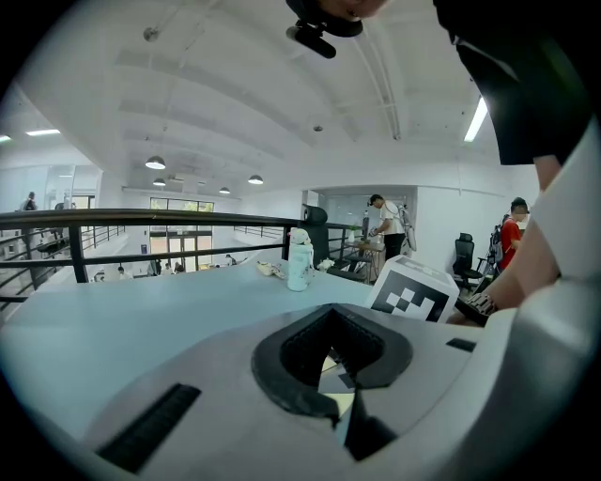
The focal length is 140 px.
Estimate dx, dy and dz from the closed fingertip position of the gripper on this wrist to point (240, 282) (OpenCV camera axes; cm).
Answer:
(-22.2, 12.4, 39.7)

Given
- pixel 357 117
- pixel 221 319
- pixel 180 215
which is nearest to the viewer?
pixel 221 319

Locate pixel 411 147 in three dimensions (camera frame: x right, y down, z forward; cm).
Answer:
(283.9, -218.5, 257.2)

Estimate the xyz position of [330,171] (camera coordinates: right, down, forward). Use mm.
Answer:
(1034, -2020, 4109)

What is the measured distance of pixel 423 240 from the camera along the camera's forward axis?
8.733 feet

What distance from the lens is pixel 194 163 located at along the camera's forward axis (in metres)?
4.646

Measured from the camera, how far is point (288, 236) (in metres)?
1.296

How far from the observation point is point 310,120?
119.99 inches

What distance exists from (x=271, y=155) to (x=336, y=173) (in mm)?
2426

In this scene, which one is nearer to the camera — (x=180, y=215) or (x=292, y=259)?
(x=292, y=259)

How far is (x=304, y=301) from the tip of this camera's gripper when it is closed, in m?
0.350

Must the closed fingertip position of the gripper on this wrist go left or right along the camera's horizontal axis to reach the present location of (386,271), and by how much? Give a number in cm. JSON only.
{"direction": "right", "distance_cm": 6.8}

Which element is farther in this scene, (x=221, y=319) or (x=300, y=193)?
(x=300, y=193)

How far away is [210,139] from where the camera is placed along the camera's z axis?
138.40 inches

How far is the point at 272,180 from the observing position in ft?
18.190

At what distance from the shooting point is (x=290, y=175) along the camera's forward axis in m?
5.047

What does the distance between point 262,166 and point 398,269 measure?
649.7 centimetres

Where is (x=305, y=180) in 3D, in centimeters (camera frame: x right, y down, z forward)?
(30.6, -192.5, 470.1)

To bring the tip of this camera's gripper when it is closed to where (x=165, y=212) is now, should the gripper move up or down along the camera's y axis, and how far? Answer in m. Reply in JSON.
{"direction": "up", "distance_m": 0.170}

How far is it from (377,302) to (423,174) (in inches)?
160.14

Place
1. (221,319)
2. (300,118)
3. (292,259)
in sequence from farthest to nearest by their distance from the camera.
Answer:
(300,118)
(292,259)
(221,319)

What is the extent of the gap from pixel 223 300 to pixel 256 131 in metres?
4.659

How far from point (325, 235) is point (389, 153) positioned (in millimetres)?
3414

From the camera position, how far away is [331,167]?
159.96 inches

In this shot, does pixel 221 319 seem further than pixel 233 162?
No

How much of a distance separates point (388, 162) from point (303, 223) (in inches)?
137.46

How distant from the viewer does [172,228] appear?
15.670 ft
